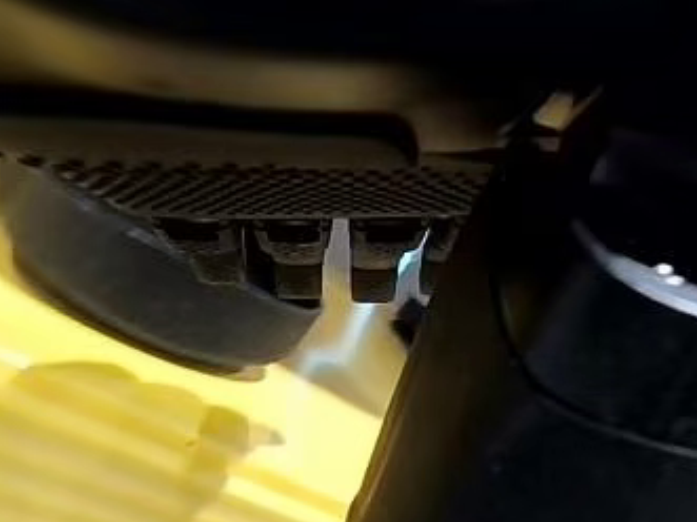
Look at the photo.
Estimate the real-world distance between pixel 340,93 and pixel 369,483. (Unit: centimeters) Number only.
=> 5.8
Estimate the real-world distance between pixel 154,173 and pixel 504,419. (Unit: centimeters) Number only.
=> 5.2
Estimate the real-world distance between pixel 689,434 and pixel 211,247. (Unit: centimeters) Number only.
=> 9.3
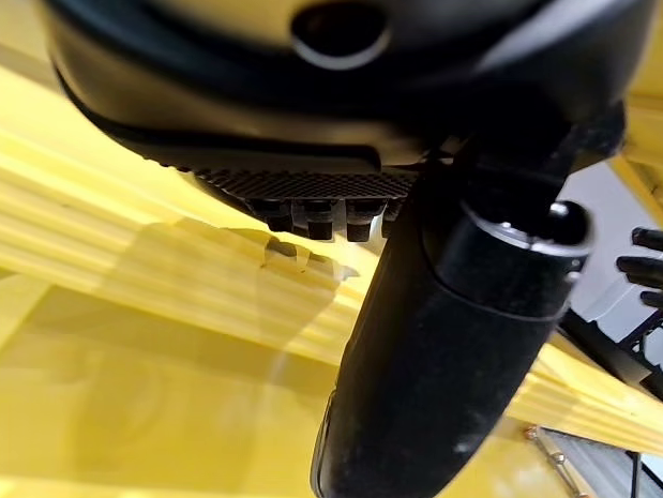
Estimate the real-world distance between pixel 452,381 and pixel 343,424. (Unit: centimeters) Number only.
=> 3.4
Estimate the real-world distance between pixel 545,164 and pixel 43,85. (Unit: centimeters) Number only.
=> 23.8
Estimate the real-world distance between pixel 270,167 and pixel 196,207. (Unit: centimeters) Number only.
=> 6.8
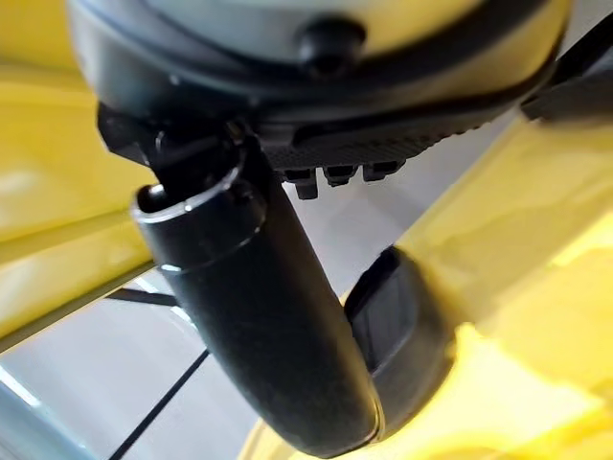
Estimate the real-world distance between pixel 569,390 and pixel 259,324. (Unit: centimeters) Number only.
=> 15.5
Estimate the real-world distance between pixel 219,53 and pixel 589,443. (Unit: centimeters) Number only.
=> 18.7
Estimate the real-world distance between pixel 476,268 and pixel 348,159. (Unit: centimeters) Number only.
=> 23.5
